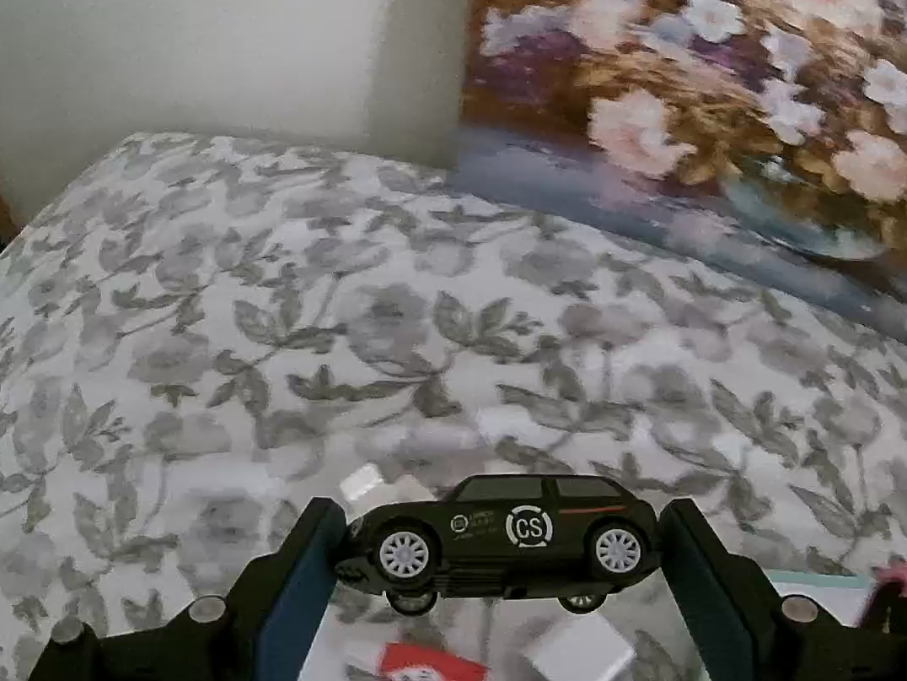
the black toy car width, estimated: 3 centimetres.
